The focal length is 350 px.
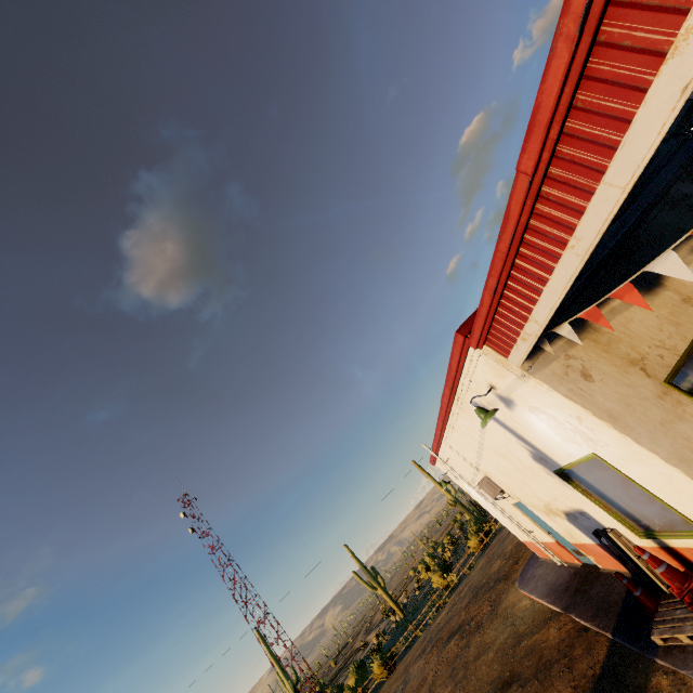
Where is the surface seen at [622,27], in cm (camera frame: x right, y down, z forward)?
(154, -178, 194)

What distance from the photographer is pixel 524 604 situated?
11.3 meters

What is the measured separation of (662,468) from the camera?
429 cm

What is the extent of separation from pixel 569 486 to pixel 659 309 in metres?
3.60

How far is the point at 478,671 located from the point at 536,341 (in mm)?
11841

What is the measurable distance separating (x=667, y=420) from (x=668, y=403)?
0.25 metres

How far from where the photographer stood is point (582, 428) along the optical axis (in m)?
4.94

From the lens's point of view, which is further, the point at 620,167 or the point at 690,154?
the point at 690,154

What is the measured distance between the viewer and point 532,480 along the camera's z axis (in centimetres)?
781

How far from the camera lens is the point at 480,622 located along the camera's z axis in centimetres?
1361

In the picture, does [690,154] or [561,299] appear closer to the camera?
[561,299]

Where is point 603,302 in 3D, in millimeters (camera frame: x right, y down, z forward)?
(3943, -672, 5312)

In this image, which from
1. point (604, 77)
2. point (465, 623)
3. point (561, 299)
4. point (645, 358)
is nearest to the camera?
point (604, 77)

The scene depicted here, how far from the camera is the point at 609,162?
2.44 meters

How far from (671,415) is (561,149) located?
391 centimetres

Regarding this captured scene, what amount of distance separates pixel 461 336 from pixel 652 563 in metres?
4.65

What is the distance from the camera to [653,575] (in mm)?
6023

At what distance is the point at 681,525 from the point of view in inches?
195

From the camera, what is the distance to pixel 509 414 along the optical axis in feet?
20.7

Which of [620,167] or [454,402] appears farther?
[454,402]

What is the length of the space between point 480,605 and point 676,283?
51.1 feet

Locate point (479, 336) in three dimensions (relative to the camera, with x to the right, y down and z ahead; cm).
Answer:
(193, -15, 504)

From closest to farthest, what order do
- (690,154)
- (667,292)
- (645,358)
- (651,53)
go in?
(651,53) < (645,358) < (667,292) < (690,154)
